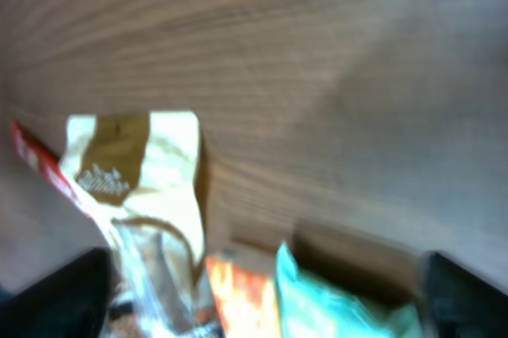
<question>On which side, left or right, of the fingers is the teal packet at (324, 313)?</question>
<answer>The teal packet at (324, 313)? right.</answer>
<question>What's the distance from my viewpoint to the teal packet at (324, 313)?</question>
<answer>The depth is 6.9 inches.</answer>
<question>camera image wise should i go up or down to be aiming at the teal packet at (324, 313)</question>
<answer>Down.</answer>
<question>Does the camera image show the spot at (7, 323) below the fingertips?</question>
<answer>Yes.</answer>
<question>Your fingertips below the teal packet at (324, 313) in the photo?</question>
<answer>No.</answer>
